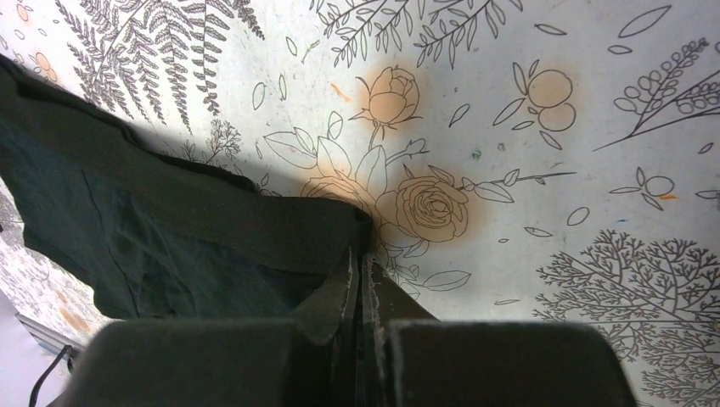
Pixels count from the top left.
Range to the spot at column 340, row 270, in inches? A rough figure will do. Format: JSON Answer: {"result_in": 4}
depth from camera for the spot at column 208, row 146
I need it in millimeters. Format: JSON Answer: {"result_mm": 168}
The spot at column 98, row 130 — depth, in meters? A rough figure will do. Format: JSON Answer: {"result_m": 0.20}
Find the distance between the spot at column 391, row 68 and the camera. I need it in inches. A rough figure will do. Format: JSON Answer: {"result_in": 4}
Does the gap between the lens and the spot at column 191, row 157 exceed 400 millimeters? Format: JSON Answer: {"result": false}
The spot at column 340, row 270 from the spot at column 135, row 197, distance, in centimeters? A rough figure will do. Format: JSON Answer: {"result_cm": 15}
